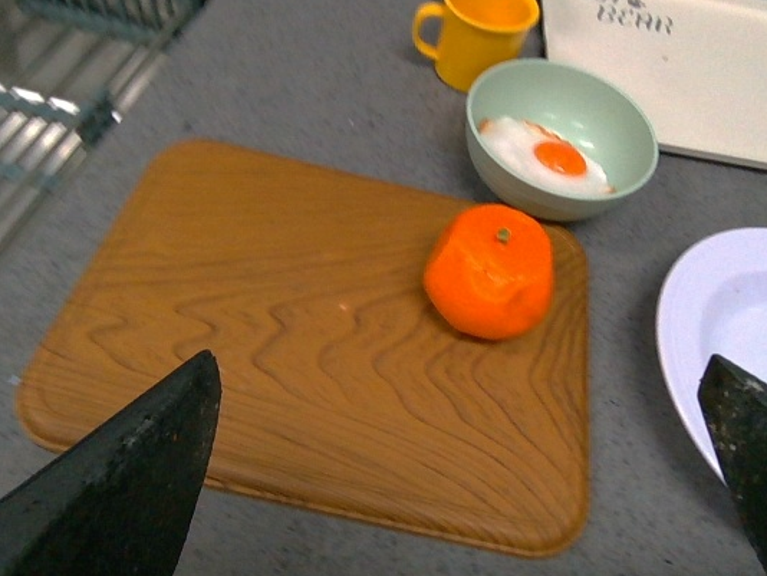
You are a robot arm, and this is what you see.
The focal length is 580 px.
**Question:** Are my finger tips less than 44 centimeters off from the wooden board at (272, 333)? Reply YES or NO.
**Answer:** YES.

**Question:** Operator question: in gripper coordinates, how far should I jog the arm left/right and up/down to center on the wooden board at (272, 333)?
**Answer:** Left: 8.2 centimeters, down: 12.5 centimeters.

